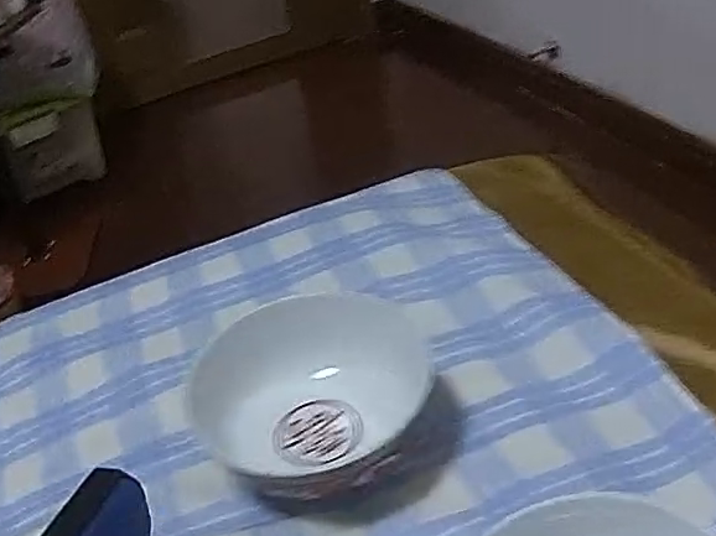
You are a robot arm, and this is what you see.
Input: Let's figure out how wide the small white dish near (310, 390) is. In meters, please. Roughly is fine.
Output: 0.12
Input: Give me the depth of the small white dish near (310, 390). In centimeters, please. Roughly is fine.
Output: 38
